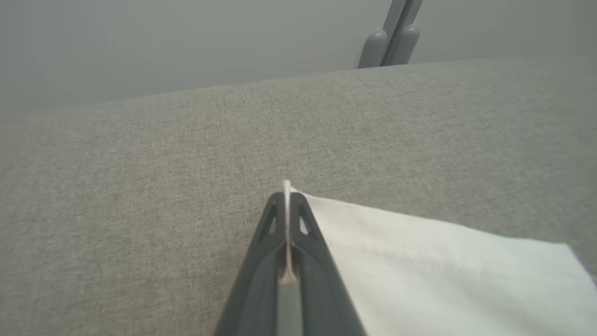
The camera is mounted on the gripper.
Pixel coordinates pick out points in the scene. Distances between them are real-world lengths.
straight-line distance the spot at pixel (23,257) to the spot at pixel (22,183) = 41mm.
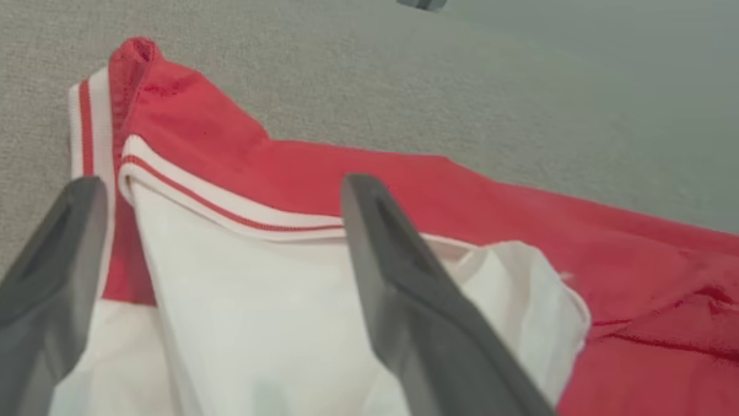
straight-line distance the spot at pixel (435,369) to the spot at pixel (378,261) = 18mm.
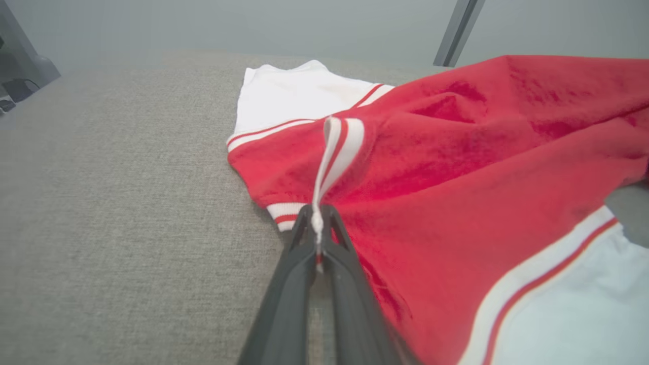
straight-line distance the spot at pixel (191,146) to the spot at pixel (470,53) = 719mm.
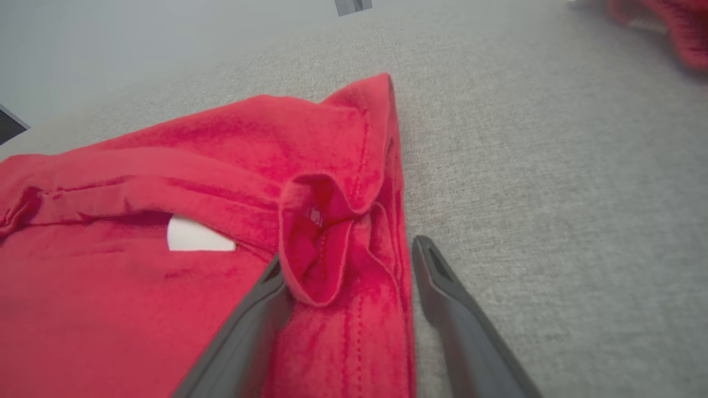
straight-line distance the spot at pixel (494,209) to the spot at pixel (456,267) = 26mm.
